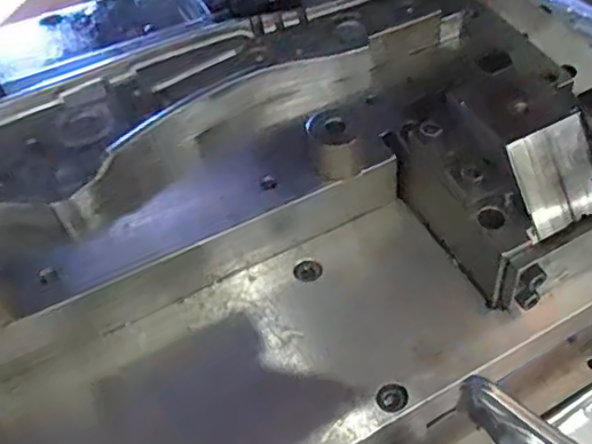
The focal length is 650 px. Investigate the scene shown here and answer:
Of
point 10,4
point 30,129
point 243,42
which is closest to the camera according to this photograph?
point 30,129

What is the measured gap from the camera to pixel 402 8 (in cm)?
59.8

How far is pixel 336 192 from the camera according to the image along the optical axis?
0.485 meters

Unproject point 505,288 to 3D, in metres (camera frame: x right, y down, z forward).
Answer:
(0.143, 0.046, 0.430)

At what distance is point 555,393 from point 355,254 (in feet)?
0.897

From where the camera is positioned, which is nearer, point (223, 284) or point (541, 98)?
point (541, 98)

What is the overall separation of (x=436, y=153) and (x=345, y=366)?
6.49 inches

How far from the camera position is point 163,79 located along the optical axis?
21.24 inches

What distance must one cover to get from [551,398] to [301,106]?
35.9 centimetres

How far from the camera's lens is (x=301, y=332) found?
1.565ft

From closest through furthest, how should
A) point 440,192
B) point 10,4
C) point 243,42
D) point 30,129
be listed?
point 440,192 → point 30,129 → point 243,42 → point 10,4

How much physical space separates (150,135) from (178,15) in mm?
260

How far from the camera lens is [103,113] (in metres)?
0.515

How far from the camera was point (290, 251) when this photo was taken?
1.613 feet

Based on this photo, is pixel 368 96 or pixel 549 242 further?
pixel 368 96

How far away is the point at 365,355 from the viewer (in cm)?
46.7

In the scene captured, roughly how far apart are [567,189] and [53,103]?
377mm

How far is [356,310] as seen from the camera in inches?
18.74

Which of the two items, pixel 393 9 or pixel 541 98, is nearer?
pixel 541 98

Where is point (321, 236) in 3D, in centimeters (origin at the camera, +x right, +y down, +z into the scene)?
(2.0, 1.1, 49.0)

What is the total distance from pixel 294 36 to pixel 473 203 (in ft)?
0.751

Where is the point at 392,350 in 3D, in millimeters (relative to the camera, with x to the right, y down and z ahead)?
(70, 93, 465)

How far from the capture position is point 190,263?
1.625 feet
